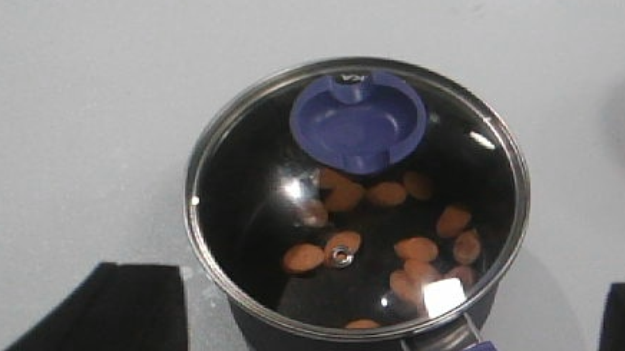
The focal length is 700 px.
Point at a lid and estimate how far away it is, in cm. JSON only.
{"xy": [420, 189], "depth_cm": 44.2}
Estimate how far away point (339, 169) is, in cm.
29.9
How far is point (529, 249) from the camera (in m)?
0.428
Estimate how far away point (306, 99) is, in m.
0.317
